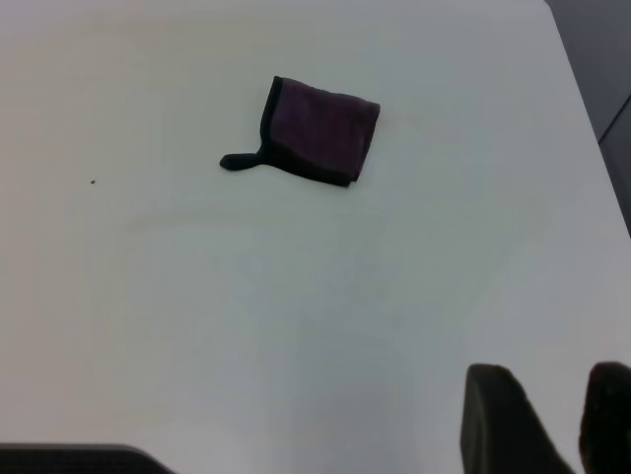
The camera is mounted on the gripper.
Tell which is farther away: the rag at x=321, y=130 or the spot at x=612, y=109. The spot at x=612, y=109 lies farther out.
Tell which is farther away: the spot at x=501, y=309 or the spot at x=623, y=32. The spot at x=623, y=32 lies farther out.
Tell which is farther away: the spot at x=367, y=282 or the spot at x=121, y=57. The spot at x=121, y=57 lies farther out.
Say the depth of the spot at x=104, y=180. Looks like 584 mm.
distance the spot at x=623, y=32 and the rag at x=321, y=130 I get 508 mm.
